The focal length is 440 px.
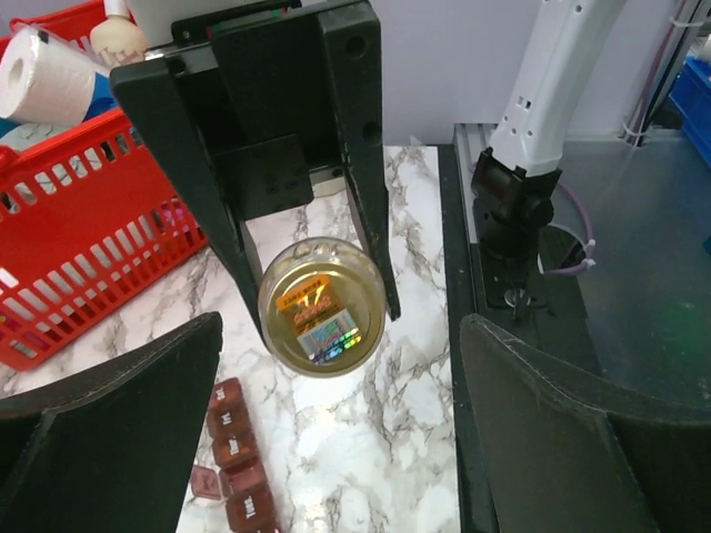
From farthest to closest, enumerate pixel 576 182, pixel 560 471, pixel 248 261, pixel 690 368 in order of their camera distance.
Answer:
pixel 576 182 → pixel 690 368 → pixel 248 261 → pixel 560 471

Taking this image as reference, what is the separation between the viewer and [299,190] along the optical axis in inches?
8.97

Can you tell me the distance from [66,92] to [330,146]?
461 mm

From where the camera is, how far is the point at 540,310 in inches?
20.19

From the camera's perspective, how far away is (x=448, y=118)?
2.517ft

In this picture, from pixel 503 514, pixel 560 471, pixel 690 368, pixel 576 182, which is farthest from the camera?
pixel 576 182

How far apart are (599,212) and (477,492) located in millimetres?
436

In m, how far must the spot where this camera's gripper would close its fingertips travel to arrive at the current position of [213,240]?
0.067

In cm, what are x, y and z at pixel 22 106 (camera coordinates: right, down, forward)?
(-37.7, -18.6, 48.4)

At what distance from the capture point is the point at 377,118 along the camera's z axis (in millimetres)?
175

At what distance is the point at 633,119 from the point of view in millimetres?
713

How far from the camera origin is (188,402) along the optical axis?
4.74 inches

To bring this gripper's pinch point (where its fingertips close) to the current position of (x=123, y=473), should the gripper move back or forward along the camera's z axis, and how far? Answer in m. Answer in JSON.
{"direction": "back", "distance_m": 0.061}

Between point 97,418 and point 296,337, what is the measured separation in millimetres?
67

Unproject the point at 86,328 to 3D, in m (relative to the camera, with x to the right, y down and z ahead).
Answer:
(-0.325, 0.067, 0.514)

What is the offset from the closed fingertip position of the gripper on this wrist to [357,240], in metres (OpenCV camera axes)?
(0.004, -0.063, 0.460)

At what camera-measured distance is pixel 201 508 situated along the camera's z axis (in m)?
0.391

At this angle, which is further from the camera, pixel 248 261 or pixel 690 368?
pixel 690 368

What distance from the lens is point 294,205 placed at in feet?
0.778

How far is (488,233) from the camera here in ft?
1.820

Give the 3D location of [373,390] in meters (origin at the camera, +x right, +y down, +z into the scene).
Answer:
(0.016, 0.125, 0.460)

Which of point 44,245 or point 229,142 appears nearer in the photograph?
point 229,142

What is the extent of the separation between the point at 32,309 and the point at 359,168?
1.449 ft

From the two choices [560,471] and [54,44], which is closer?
[560,471]

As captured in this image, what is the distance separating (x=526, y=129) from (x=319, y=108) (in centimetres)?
30.3

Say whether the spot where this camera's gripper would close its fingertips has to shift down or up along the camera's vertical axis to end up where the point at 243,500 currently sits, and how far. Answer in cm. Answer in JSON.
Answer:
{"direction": "down", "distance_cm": 17.9}

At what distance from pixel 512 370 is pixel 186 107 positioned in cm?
14.0
